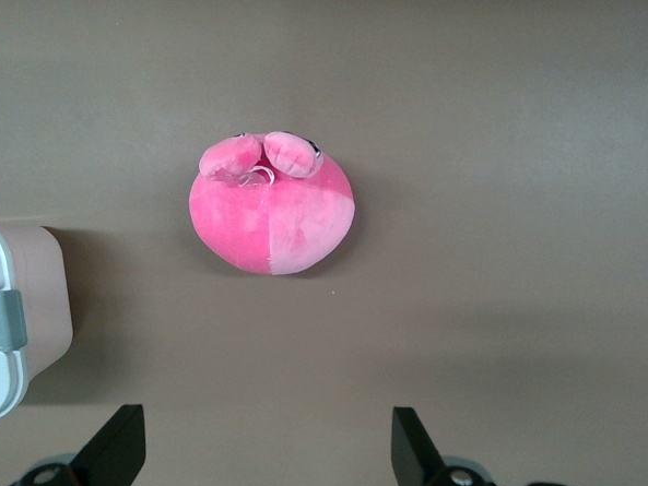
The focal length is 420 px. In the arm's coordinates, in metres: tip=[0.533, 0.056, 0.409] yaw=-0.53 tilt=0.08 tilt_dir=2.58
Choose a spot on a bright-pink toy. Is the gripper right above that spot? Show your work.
Bright-pink toy: pixel (270, 199)
Going straight down, the gripper lands at: (313, 272)
Gap right in the picture ≈ -0.035 m
Gap up in the picture ≈ 0.094 m
Picture right, in the arm's axes = (cos(yaw), sin(yaw)) = (cos(-0.53), sin(-0.53)) = (0.863, -0.506)
Picture up, in the arm's axes = (-sin(yaw), cos(yaw)) = (0.506, 0.863)
Move = gap right × picture right + gap up × picture up = -0.035 × (0.863, -0.506) + 0.094 × (0.506, 0.863) = (0.017, 0.099) m
Target = tip + move = (0.533, 0.056) + (0.017, 0.099) = (0.550, 0.155) m
Distance to move = √(0.017² + 0.099²) = 0.100 m
Lined up (within 0.02 m)? 0.100 ≥ 0.02, so no
